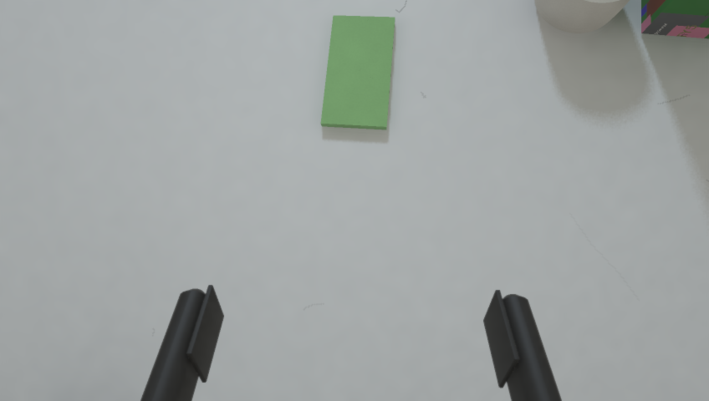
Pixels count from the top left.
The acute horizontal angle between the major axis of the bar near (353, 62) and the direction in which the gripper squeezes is 86 deg.
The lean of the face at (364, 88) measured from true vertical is 90 deg.
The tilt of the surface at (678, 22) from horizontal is 90 deg.
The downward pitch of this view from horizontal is 76 deg.
